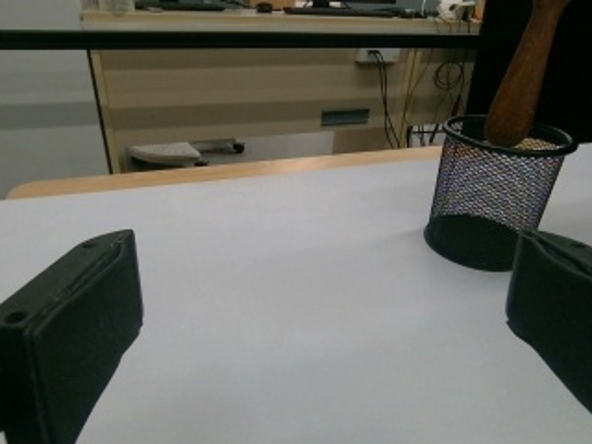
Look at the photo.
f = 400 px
Between pixel (19, 204) and the cup near (498, 195), which is nearer the lens?
Answer: The cup near (498, 195).
Tell me which of pixel (202, 39) and pixel (404, 200) sits nearer to the lens.
Answer: Pixel (404, 200).
Give the 3D distance separating the cup near (498, 195) and pixel (404, 200). I need it in inches.
Answer: 5.2 in.
Is the distance from the camera to pixel (47, 185) greater than the distance to pixel (461, 108)? (yes/no)
Answer: No.
Roughly how far is pixel (19, 204) from pixel (47, 185) in the actual scene, in inches?
Answer: 3.8 in.
does pixel (502, 182) sit closer to the lens than pixel (348, 198) does
(yes/no)
Answer: Yes.
